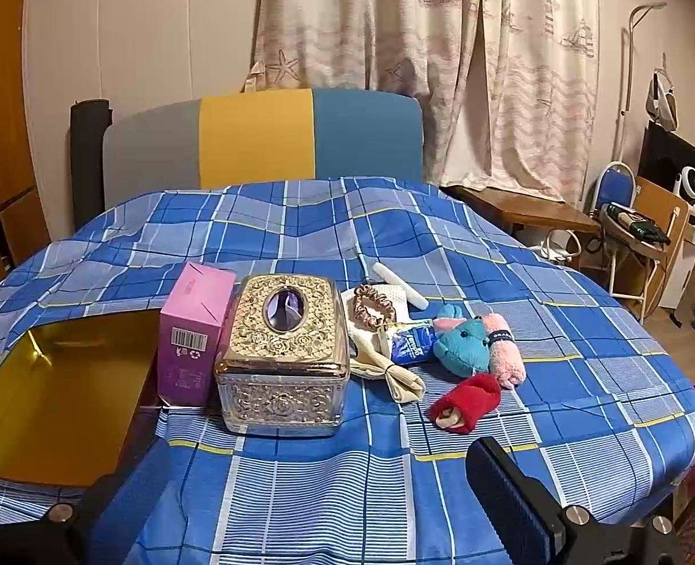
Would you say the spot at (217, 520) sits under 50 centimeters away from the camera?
Yes.
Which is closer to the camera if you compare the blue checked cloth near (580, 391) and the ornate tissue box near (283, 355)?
The ornate tissue box is closer to the camera.
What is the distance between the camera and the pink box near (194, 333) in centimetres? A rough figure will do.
Around 30 centimeters.
